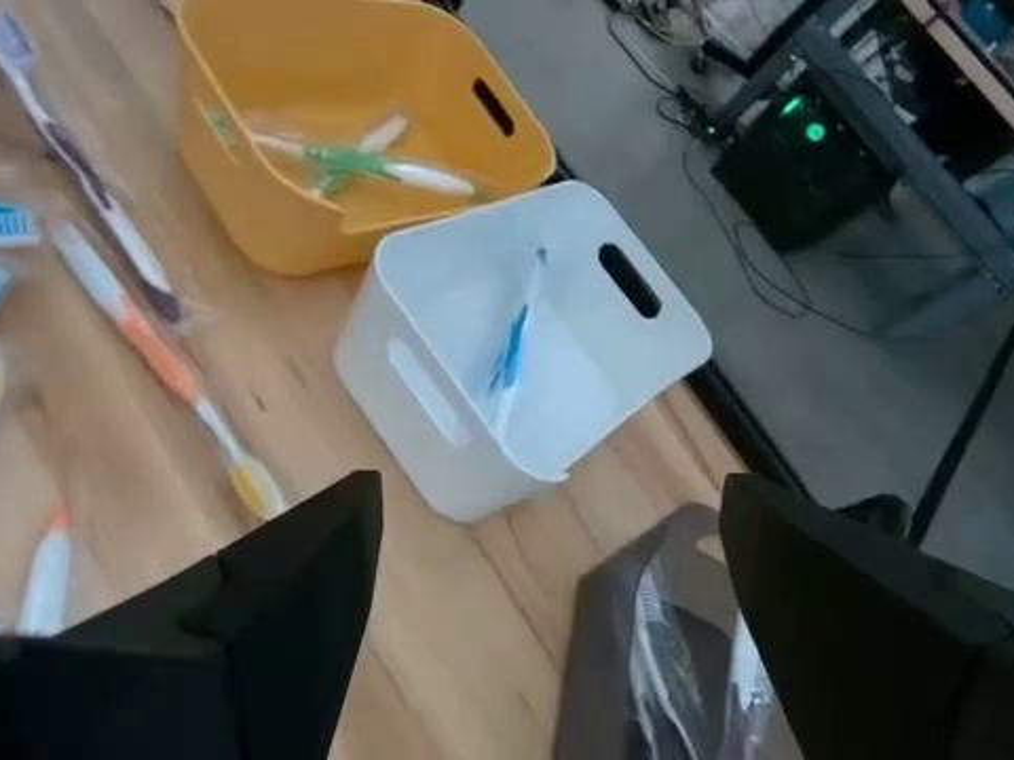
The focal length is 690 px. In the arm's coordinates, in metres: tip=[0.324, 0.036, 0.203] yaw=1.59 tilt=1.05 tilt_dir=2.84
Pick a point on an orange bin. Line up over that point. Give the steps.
Orange bin: pixel (326, 64)
Spot straight below the gripper: (242, 711)
Offset right in the picture ≈ -0.032 m, after correcting for the viewing angle (in raw pixels, the point is right of the landing spot)
Offset up in the picture ≈ 0.359 m
Picture right, in the arm's axes = (cos(yaw), sin(yaw)) = (cos(1.59), sin(1.59)) = (-0.019, 1.000)
Picture up, in the arm's axes = (-sin(yaw), cos(yaw)) = (-1.000, -0.019)
Move = offset right · picture right + offset up · picture up = -0.032 · (-0.019, 1.000) + 0.359 · (-1.000, -0.019) = (-0.358, -0.039) m
New position = tip + move = (0.324, 0.036) + (-0.358, -0.039) = (-0.034, -0.003) m
Length of the move = √((-0.358)² + (-0.039)²) = 0.360 m
Lined up before moving (within 0.02 m)? 0.360 ≥ 0.02, so no
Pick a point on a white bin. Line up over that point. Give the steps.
White bin: pixel (607, 355)
Spot straight below the gripper: (242, 711)
Offset right in the picture ≈ 0.197 m
Offset up in the picture ≈ 0.240 m
Picture right, in the arm's axes = (cos(yaw), sin(yaw)) = (cos(1.59), sin(1.59)) = (-0.019, 1.000)
Picture up, in the arm's axes = (-sin(yaw), cos(yaw)) = (-1.000, -0.019)
Move = offset right · picture right + offset up · picture up = 0.197 · (-0.019, 1.000) + 0.240 · (-1.000, -0.019) = (-0.244, 0.192) m
New position = tip + move = (0.324, 0.036) + (-0.244, 0.192) = (0.080, 0.228) m
Length of the move = √((-0.244)² + 0.192²) = 0.310 m
Lined up before moving (within 0.02 m)? 0.310 ≥ 0.02, so no
